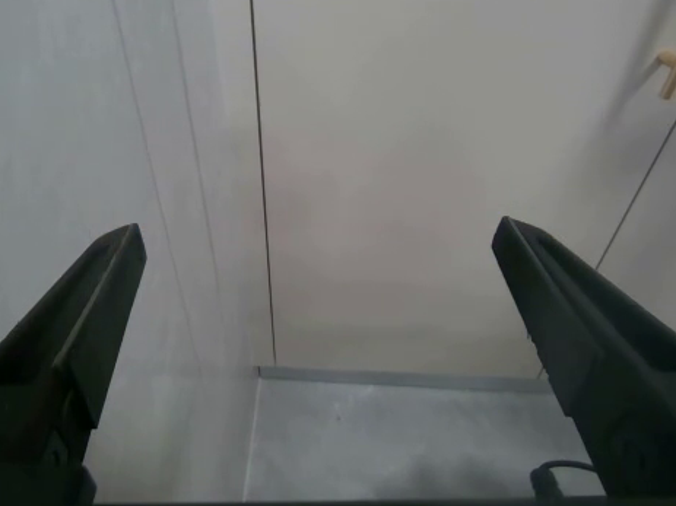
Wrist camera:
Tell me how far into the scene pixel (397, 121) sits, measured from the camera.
approx. 0.466 meters
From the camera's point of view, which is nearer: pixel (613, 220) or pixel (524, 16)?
pixel (524, 16)
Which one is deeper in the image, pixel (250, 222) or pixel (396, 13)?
pixel (250, 222)
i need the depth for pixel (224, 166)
approx. 0.453 meters
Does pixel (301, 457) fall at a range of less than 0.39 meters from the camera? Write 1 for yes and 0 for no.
0
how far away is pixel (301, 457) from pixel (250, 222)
approx. 0.411 meters
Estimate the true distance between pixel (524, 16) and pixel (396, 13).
approx. 0.106 meters
